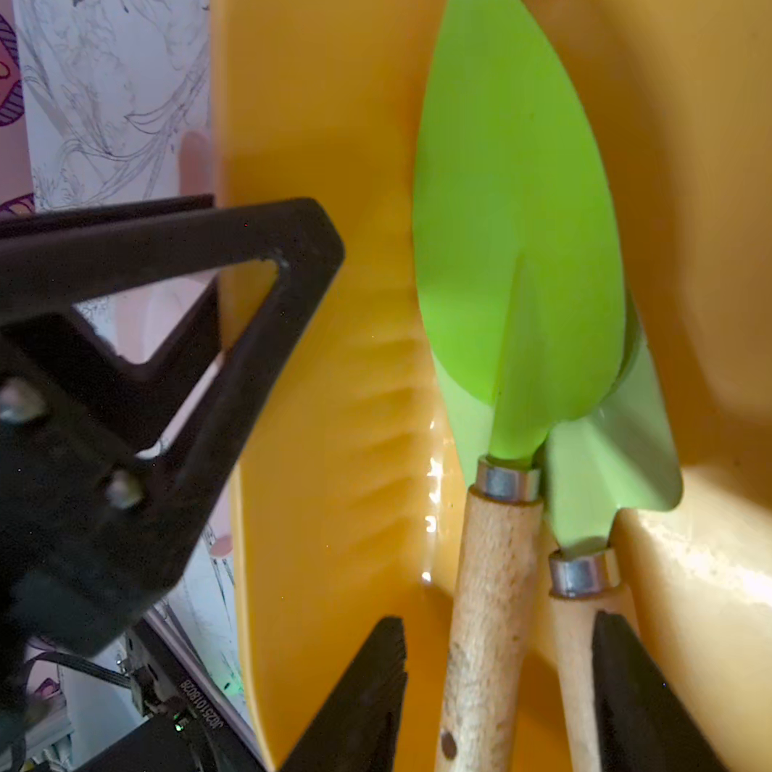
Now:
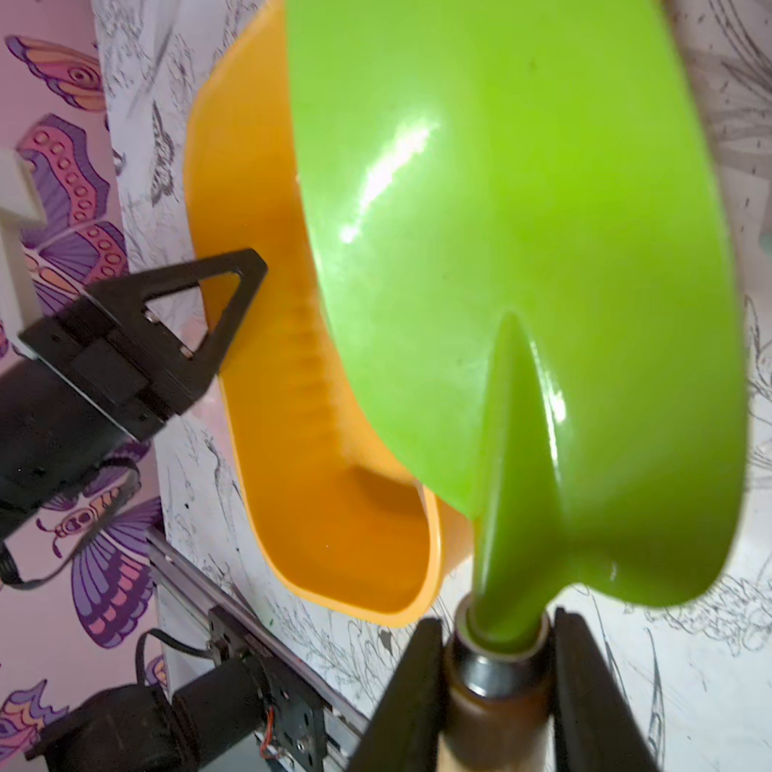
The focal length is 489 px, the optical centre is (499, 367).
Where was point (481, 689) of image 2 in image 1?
moved
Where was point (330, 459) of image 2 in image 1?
[407, 598]
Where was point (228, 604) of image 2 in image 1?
[160, 627]
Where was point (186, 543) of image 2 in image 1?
hidden
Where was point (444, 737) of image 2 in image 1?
moved
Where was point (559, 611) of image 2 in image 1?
moved
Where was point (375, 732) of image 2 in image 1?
on the gripper
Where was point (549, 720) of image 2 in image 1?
moved
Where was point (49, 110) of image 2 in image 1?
out of view
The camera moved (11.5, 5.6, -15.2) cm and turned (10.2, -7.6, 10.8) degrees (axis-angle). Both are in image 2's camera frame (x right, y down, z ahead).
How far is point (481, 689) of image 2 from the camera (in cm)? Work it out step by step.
In image 1: it moved, so can't triangulate
Depth by eye ~ 7.6 cm
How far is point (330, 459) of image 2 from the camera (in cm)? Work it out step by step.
In image 1: (407, 598)
Lens distortion: small, but non-square pixels can throw off triangulation
Depth by eye ~ 31.2 cm
